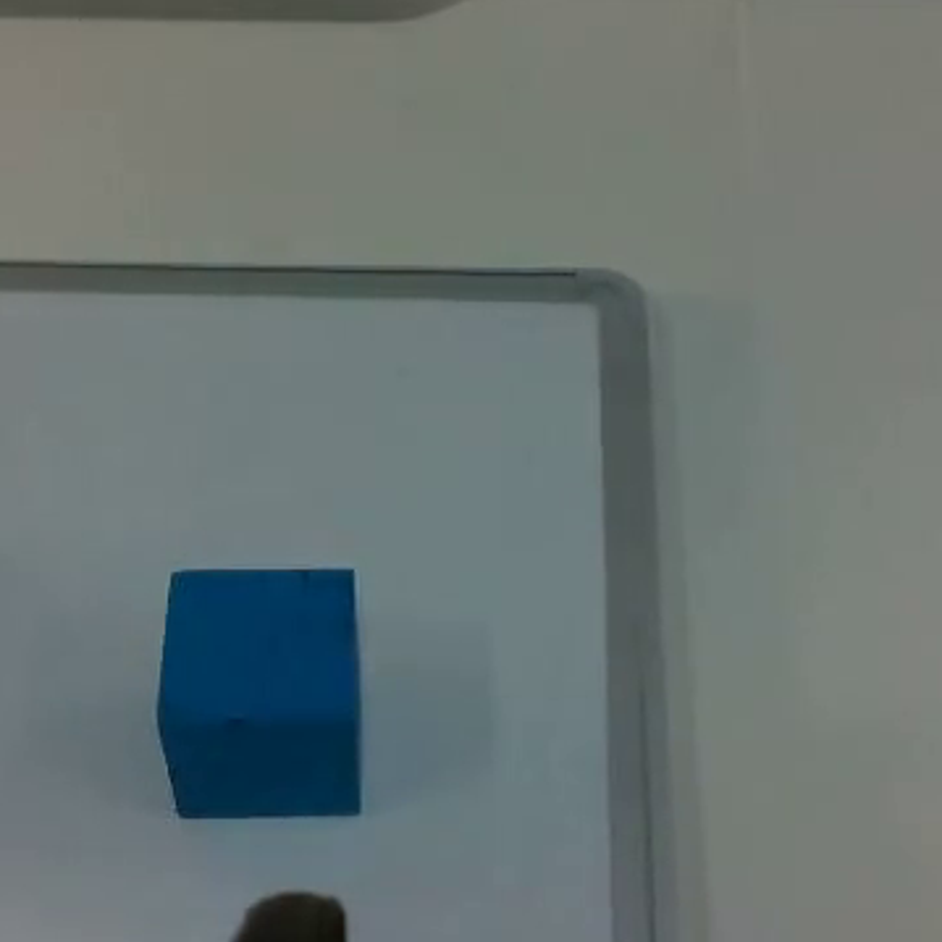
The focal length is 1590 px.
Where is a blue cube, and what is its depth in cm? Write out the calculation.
Location: (255, 712)
Endpoints: (256, 569), (260, 813)
Apparent span = √((260 - 256)² + (813 - 569)²) = 244 px
Real span ≈ 6.5 cm
Depth = focal length × real span / apparent span = 1590 × 6.5 / 244 = 42.4 cm
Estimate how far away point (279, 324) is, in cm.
55.6
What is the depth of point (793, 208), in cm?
58.2
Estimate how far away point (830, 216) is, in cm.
57.8
